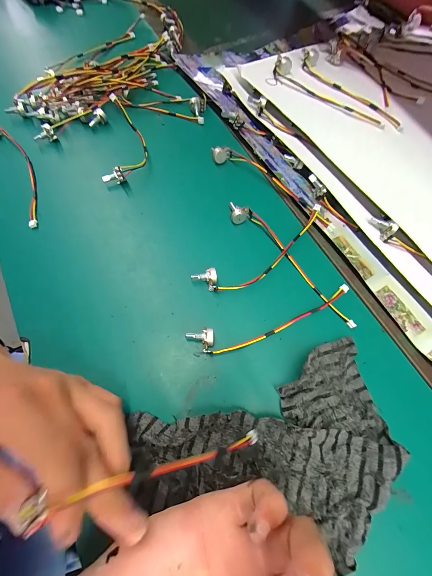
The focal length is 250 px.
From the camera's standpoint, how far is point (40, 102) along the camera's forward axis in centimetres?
32.6

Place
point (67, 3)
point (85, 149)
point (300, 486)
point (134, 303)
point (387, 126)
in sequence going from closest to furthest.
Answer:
1. point (300, 486)
2. point (134, 303)
3. point (387, 126)
4. point (85, 149)
5. point (67, 3)

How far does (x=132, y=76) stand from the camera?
1.132ft

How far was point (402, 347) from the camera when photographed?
0.238 meters

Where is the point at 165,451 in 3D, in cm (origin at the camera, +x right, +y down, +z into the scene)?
(-4.0, 12.7, 19.8)

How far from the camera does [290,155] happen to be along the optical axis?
301 mm

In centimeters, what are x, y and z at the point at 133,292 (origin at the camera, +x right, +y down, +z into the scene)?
(-8.1, 0.5, 24.9)

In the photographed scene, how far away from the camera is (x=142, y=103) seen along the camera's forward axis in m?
0.346

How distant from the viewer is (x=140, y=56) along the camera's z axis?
13.85 inches

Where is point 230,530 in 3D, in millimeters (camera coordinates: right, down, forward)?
(8, 131, 138)

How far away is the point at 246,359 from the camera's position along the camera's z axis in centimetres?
23.0

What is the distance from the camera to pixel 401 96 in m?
0.312

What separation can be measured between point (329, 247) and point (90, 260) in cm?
25.3

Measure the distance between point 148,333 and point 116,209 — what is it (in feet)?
0.497

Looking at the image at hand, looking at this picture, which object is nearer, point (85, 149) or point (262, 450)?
point (262, 450)

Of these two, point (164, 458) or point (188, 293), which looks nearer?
point (164, 458)

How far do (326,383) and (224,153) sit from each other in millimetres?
273

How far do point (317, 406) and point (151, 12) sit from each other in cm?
64.9

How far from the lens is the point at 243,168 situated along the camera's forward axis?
30.3 cm

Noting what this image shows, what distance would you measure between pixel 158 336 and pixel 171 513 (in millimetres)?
126

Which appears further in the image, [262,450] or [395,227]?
[395,227]

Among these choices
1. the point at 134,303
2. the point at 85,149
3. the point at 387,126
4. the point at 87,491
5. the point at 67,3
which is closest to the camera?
the point at 87,491

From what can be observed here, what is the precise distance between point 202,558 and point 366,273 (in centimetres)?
25.4
